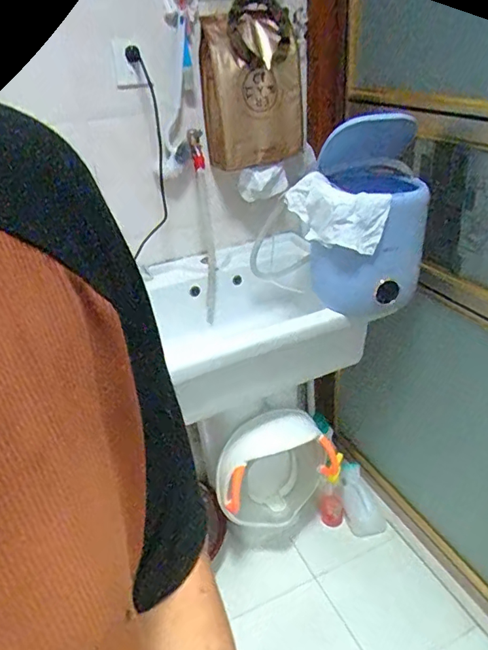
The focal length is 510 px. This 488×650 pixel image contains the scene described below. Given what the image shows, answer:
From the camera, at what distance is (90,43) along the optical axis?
3.827 ft

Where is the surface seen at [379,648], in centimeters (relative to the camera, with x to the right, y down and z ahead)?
(34.3, 81.8, 128.6)

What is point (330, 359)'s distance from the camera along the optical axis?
3.837 ft

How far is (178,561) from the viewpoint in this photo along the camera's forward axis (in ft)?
1.120

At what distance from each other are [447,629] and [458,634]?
27 mm

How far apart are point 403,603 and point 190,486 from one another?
1.275m

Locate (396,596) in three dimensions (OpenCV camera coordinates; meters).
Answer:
(0.413, 0.736, 1.380)

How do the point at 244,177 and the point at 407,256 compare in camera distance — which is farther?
the point at 244,177

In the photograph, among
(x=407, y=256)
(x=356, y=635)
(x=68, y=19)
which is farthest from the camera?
(x=356, y=635)

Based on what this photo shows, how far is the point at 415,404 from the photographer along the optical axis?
159.7 centimetres

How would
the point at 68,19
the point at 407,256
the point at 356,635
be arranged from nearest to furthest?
the point at 407,256
the point at 68,19
the point at 356,635

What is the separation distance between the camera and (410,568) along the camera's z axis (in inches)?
55.74

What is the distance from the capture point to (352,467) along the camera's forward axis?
5.484 ft

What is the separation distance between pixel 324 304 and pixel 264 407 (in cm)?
29.2

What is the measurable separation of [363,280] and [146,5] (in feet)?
2.496

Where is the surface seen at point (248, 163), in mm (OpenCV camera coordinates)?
(10, -394, 1242)

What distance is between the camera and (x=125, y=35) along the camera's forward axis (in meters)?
1.141

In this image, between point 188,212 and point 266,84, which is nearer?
point 266,84

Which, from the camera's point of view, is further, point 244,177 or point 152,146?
point 244,177

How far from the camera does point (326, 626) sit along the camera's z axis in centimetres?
136.8

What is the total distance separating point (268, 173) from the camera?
1271mm

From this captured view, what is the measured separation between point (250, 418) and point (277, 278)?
375 mm

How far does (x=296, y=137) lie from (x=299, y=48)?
209 mm
